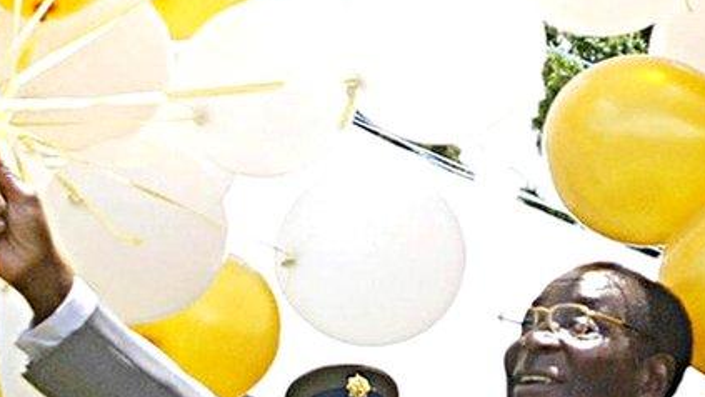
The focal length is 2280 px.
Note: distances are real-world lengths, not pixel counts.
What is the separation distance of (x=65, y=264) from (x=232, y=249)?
4.85 ft

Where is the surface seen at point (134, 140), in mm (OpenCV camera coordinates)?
(-348, -92, 3672)

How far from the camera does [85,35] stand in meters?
3.50

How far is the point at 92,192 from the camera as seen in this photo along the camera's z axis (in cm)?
359

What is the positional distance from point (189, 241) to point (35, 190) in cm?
51

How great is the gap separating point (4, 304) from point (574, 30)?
1144 mm

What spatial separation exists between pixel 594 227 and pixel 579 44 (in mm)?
9742

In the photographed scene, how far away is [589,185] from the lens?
375 centimetres

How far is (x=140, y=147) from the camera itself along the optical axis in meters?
3.68

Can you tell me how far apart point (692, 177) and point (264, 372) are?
87cm

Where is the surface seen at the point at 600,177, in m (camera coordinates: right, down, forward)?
(0.41, -0.03, 3.73)

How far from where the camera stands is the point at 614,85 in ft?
12.3

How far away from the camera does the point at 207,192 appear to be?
3.72m

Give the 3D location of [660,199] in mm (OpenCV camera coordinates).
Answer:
(503, 2, 3701)

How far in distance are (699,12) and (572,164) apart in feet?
1.42

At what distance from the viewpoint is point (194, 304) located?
3.90 meters

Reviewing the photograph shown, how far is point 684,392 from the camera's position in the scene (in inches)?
232

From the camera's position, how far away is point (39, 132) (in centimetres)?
339
